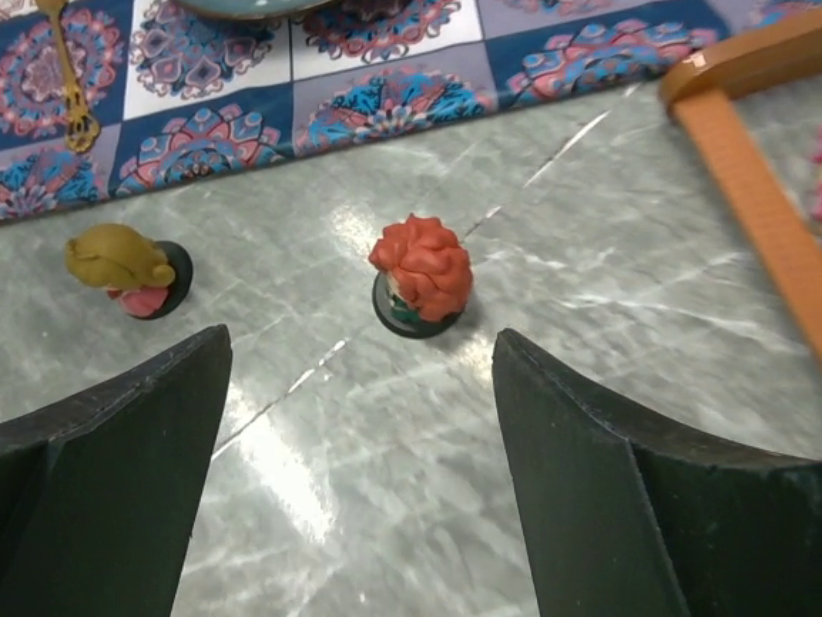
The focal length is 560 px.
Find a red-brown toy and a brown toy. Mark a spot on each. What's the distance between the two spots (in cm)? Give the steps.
Red-brown toy: pixel (425, 281), depth ≈ 22.6 cm
Brown toy: pixel (143, 274), depth ≈ 27.6 cm
Offset across the image ≈ 13.5 cm
Depth offset = 27.6 − 22.6 = 5.0 cm
Distance = √(offset across the image² + depth offset²) = √(13.5² + 5.0²) = 14.4 cm
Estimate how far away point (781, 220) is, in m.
0.23
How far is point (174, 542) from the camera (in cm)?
11.2
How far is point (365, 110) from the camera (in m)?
0.32
